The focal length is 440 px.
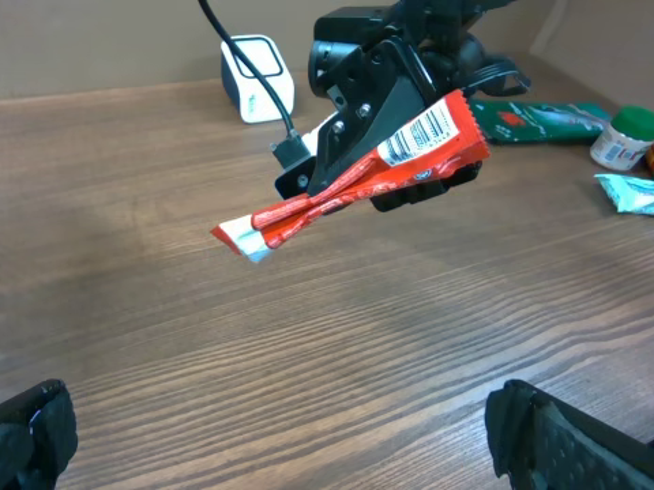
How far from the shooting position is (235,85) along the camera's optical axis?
2.133 feet

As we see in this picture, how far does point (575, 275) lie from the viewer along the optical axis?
56.0cm

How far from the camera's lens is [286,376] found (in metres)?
0.398

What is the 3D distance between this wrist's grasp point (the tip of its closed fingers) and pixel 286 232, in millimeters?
141

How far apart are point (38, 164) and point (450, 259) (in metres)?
0.526

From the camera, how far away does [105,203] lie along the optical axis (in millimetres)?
503

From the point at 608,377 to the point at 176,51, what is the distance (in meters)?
0.719

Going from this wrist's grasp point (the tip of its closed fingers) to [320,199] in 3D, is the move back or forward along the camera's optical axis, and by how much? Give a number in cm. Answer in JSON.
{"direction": "forward", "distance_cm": 11.9}

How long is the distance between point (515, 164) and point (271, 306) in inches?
18.82

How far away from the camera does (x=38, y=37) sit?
1.911 ft

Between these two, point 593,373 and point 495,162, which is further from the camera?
point 495,162

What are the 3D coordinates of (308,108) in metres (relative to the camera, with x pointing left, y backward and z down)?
(0.032, -0.726, -0.225)

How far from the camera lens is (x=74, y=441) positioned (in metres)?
0.091

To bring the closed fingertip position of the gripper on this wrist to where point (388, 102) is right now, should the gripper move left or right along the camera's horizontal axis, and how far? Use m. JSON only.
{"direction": "right", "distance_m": 0.041}

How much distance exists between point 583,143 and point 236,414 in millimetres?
741

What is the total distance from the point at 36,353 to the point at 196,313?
14.4 centimetres

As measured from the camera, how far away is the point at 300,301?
18.05 inches

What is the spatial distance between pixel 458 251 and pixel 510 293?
7.5cm

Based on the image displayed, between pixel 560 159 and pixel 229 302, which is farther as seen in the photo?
pixel 560 159

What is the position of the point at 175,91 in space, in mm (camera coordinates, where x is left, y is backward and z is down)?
(247, -697, -249)

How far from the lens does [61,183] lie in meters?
0.513

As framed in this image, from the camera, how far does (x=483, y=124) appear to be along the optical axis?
2.502 ft

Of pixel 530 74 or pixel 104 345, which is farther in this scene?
pixel 530 74

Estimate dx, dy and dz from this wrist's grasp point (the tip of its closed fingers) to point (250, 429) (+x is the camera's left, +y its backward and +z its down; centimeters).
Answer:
(5.4, -26.5, 11.9)

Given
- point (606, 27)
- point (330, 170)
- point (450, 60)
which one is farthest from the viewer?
point (606, 27)

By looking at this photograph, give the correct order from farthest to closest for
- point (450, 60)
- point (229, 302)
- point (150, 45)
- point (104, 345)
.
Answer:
point (150, 45), point (229, 302), point (104, 345), point (450, 60)

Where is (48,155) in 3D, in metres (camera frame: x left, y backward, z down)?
(0.363, -0.542, -0.116)
